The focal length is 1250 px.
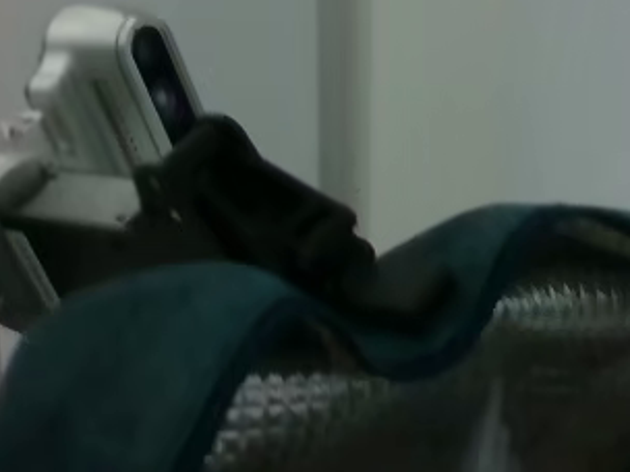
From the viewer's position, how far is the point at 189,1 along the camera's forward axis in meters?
1.409

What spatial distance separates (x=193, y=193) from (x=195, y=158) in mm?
11

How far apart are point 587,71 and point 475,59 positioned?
7.86 inches

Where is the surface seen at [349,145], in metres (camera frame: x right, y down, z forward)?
(0.038, -0.100, 1.390)

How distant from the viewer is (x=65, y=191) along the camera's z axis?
1.464 feet

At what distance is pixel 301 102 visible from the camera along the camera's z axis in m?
1.438

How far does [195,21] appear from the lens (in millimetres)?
1414

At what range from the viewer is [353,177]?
137.3cm

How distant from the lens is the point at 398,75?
1.209 m

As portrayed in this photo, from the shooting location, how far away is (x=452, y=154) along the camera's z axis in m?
1.067

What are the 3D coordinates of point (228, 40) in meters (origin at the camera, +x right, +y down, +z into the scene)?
(-0.097, -0.222, 1.419)

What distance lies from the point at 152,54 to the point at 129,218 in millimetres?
77

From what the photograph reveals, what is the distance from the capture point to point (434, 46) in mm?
1104

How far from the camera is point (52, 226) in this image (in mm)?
436

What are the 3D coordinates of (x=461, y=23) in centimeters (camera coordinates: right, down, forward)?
(12.2, -17.7, 103.7)
